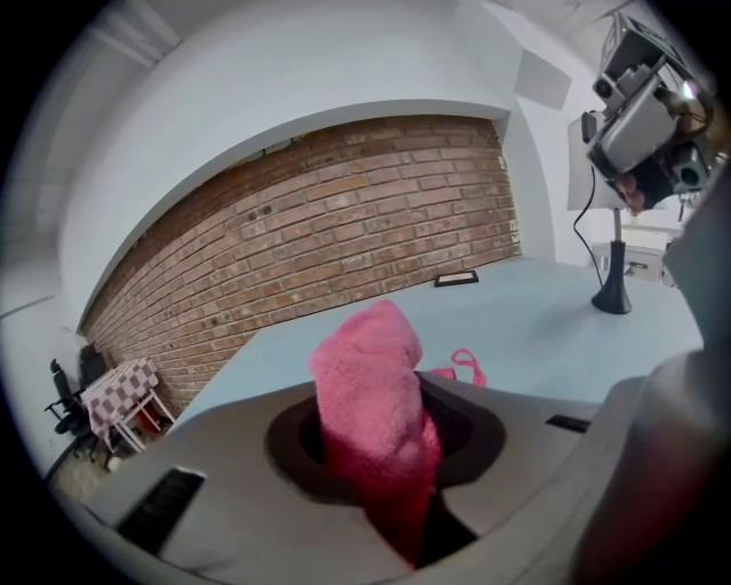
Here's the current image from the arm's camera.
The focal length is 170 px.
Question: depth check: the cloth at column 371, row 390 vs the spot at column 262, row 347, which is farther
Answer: Measured from the camera, the farther of the cloth at column 371, row 390 and the spot at column 262, row 347 is the spot at column 262, row 347.

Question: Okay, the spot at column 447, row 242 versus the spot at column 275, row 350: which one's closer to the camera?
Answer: Comparing the spot at column 447, row 242 and the spot at column 275, row 350, the smaller distance from the camera belongs to the spot at column 275, row 350.

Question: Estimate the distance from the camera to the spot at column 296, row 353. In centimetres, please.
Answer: Seen from the camera, the spot at column 296, row 353 lies at a depth of 40.1 centimeters.

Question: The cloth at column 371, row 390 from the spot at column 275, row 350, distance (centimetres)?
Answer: The vector from the cloth at column 371, row 390 to the spot at column 275, row 350 has a length of 48.2 centimeters.

